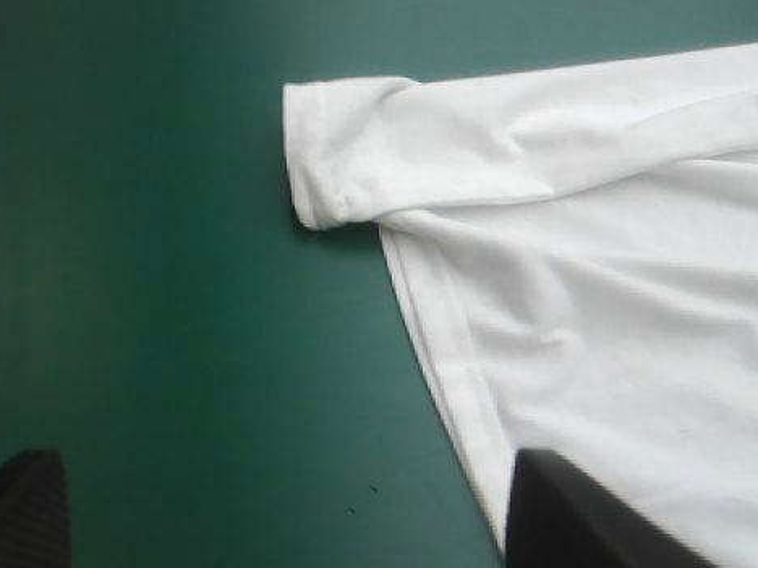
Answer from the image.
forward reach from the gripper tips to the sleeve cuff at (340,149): 32 cm
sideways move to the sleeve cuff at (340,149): Right: 3 cm
